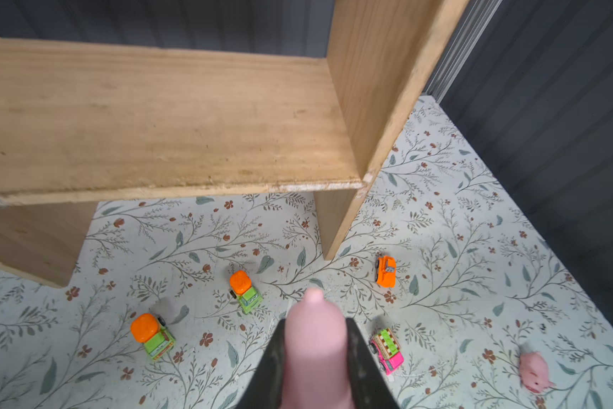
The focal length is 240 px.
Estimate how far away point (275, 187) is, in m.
0.22
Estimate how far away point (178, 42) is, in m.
0.46
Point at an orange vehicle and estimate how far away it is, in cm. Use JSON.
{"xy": [385, 269], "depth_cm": 38.5}
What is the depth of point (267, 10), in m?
0.46
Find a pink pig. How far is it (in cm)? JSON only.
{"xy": [534, 372], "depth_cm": 33.9}
